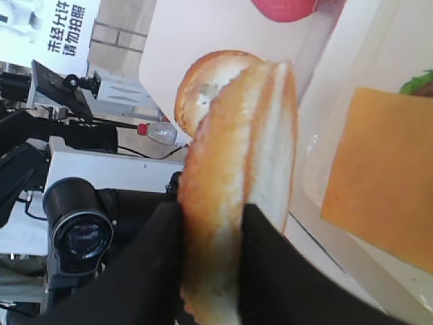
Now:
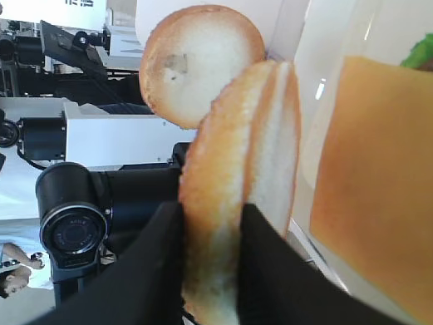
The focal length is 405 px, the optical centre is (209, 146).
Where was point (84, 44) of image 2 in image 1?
[73, 86]
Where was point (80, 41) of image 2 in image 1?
[70, 82]
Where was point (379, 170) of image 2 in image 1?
[381, 163]
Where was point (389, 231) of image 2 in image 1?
[388, 205]
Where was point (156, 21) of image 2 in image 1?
[164, 67]
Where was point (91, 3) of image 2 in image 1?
[72, 53]
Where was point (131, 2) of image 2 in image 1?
[111, 57]
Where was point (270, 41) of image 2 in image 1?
hidden
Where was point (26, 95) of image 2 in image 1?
hidden
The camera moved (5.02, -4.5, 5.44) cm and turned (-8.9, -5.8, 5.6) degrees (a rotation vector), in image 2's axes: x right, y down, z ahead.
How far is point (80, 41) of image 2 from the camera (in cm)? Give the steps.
In image 1: (70, 82)
Lens distortion: small
Corrected for the turn = (70, 82) rotated by (8.9, 5.8, -5.6) degrees = (102, 31)
Disparity in x = 102 - 80 = 22 px
Pixels from centre = 102 - 209 = -107 px
Depth = (focal length * move right - pixels from centre * move ahead) / disparity = (405 * 5.02 - (-107) * 5.44) / 22 = (2033.1 - (-582.08)) / 22 = 2615.18 / 22 = 118.9 cm
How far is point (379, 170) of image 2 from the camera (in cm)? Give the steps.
In image 1: (381, 163)
Lens distortion: small
Corrected for the turn = (381, 163) rotated by (8.9, 5.8, -5.6) degrees = (431, 79)
Disparity in y = 79 - 170 = -91 px
Pixels from centre = 79 - 146 = -67 px
Depth = (focal length * move down - pixels from centre * move ahead) / disparity = (405 * (-4.5) - (-67) * 5.44) / (-91) = (-1822.5 - (-364.48)) / (-91) = -1458.02 / (-91) = 16.0 cm
